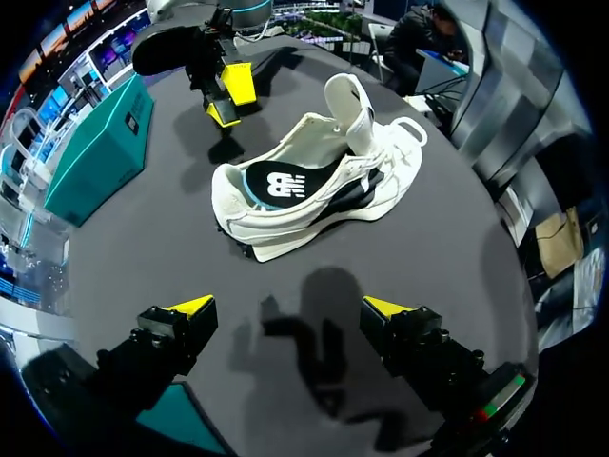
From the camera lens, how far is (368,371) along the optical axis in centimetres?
18.6

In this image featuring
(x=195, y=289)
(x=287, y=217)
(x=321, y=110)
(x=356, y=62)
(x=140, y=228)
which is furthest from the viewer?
(x=356, y=62)

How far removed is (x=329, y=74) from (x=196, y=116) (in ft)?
1.135

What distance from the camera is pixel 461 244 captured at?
231mm

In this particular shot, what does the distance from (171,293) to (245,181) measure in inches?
7.79

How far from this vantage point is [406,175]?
22.5 centimetres

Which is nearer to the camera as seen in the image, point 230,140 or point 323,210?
point 323,210

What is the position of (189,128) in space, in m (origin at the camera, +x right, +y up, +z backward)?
(-0.238, 0.219, -0.357)

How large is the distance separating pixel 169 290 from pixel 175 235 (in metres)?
0.083

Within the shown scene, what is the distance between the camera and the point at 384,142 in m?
0.188

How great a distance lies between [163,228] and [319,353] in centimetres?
29.0

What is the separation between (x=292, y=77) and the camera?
40.4 centimetres

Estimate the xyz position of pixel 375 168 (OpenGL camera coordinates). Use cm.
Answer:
(8.4, 6.4, -20.1)

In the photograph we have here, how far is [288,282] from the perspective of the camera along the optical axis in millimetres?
234

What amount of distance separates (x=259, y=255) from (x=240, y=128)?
254mm

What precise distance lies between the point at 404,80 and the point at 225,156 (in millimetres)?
1442

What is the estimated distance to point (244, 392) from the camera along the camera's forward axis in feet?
0.598

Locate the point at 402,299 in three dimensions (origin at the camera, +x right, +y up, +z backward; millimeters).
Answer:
(129, -89, -215)

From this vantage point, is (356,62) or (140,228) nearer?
(140,228)

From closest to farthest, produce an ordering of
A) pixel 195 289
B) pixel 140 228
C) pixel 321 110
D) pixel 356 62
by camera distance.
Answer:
pixel 195 289 < pixel 140 228 < pixel 321 110 < pixel 356 62

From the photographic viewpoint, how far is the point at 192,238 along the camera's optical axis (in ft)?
0.857

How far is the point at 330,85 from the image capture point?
0.466 ft

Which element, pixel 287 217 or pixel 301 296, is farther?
pixel 301 296
